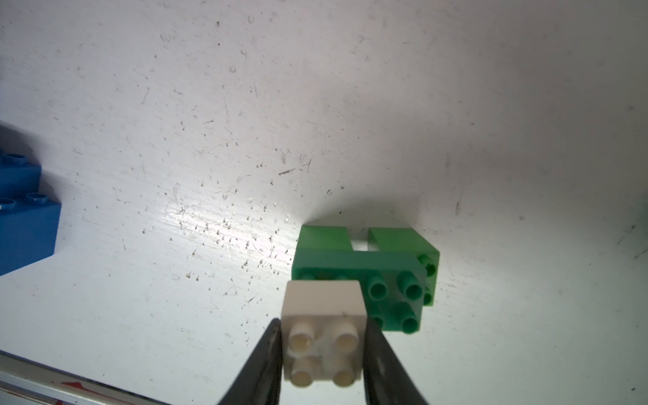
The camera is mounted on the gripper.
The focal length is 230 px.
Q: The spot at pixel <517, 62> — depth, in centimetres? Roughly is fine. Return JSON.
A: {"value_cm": 14}
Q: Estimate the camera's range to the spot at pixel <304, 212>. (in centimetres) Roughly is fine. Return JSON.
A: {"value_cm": 16}
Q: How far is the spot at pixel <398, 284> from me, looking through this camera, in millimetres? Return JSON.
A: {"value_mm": 110}
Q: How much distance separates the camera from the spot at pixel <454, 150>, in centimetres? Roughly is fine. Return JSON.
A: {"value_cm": 15}
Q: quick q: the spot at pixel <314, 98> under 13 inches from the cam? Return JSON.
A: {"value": true}
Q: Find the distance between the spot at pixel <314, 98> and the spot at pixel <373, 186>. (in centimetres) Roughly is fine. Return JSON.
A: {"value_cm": 7}
